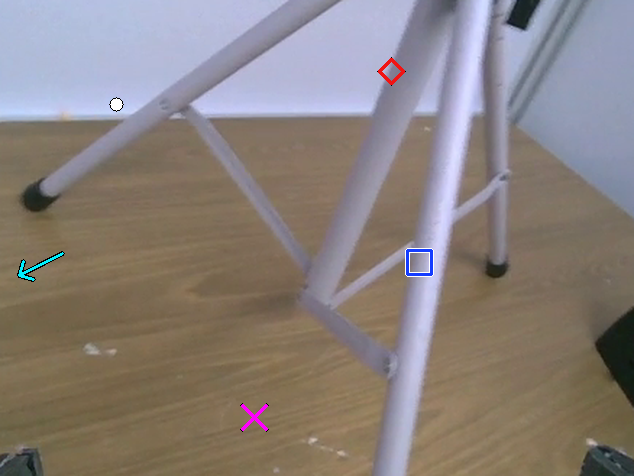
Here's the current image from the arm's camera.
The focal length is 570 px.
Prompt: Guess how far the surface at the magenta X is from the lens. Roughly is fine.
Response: The distance between the lens and the surface at the magenta X is 0.33 m.

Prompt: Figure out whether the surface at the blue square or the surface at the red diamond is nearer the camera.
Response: Depth-wise, of the surface at the red diamond and the surface at the blue square, the nearer is the surface at the blue square.

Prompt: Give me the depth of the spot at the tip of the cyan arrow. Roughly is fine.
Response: By my estimate, the spot at the tip of the cyan arrow is 0.36 m from the camera.

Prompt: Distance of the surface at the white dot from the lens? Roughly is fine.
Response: The surface at the white dot has a depth from the camera of 0.55 m.

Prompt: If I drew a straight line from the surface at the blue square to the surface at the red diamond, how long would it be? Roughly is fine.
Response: The surface at the red diamond lies at a distance from the surface at the blue square of about 0.10 m.

